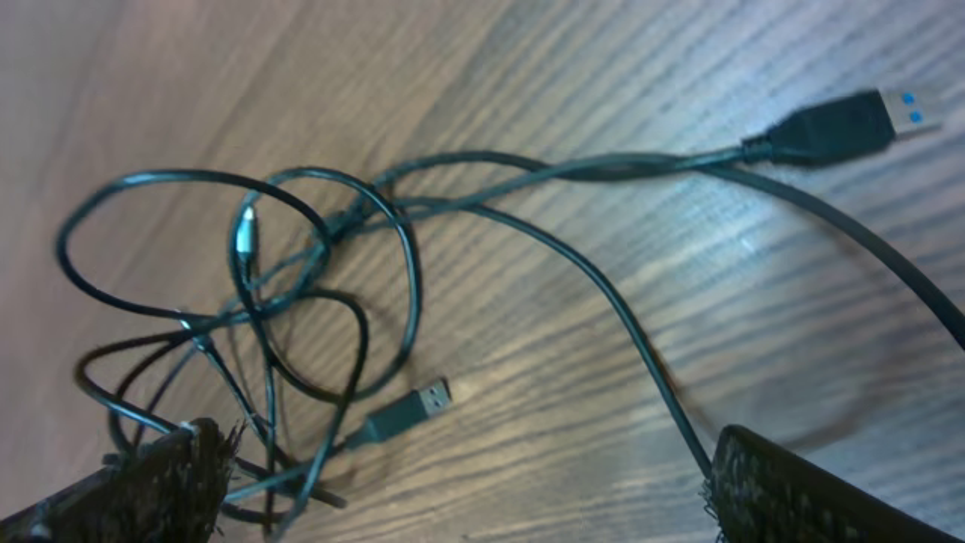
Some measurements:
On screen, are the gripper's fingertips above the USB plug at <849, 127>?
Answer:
no
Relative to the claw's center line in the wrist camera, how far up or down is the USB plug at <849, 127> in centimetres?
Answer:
5.0 up
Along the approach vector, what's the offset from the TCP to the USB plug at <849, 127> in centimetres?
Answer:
7.1
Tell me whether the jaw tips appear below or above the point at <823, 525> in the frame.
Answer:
above
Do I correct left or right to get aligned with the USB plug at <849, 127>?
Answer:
right
